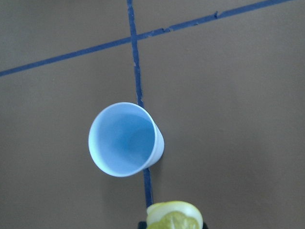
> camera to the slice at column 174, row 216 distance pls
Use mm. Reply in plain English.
Along the camera's viewing axis, the slice at column 174, row 216 is 133 millimeters out.
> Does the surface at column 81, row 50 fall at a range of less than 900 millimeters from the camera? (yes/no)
Yes.
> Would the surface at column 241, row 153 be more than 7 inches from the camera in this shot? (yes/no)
Yes.
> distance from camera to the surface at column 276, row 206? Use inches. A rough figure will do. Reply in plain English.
The z-distance from the camera to the surface at column 276, row 206 is 10 inches.
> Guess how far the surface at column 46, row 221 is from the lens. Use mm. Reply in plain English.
The z-distance from the camera to the surface at column 46, row 221 is 329 millimeters.
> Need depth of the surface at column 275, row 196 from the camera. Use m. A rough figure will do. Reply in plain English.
Looking through the camera, the surface at column 275, row 196 is about 0.26 meters away.
